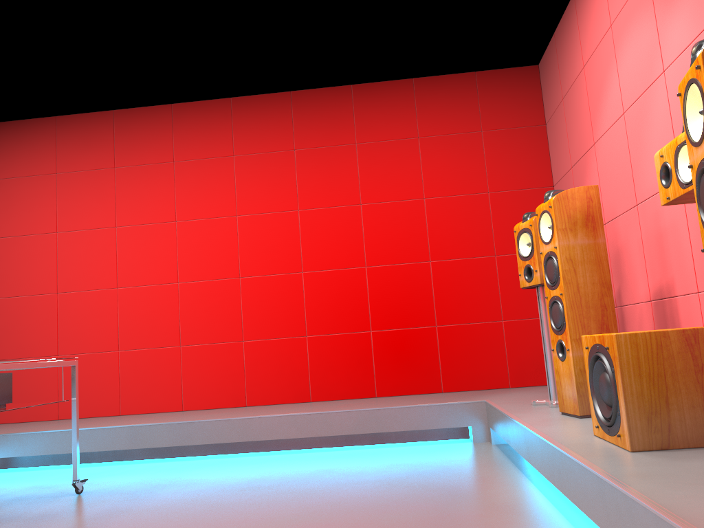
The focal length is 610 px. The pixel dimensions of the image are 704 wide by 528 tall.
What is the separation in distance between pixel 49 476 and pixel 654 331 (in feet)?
11.4

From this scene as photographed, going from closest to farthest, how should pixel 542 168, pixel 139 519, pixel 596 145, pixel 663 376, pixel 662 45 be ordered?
1. pixel 663 376
2. pixel 139 519
3. pixel 662 45
4. pixel 596 145
5. pixel 542 168

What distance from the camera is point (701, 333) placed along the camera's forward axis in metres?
1.88

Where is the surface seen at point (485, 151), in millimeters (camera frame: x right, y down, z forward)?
(1051, -883, 4791)

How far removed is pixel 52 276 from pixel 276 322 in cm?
188

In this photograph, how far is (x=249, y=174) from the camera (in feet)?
16.1

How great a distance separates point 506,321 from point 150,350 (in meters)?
2.77

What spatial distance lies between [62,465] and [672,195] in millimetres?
3967

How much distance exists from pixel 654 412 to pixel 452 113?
3.42 metres

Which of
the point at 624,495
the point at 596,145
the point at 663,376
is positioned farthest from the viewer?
the point at 596,145

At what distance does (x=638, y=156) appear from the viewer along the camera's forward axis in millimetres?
3093

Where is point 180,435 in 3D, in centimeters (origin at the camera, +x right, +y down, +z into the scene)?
(-109, 109, 389)

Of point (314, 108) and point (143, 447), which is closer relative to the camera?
point (143, 447)

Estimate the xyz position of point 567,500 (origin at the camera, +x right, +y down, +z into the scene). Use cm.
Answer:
(81, 89, 230)

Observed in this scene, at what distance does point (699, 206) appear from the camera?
1.50 m

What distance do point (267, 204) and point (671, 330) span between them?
11.4 ft

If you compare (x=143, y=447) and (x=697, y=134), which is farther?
(x=143, y=447)

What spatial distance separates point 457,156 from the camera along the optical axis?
4804mm

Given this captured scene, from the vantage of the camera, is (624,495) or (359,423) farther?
(359,423)

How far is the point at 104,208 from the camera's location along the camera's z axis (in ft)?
16.3

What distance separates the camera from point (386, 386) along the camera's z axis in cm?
461

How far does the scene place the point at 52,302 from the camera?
4.91m

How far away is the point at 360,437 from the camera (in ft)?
13.1
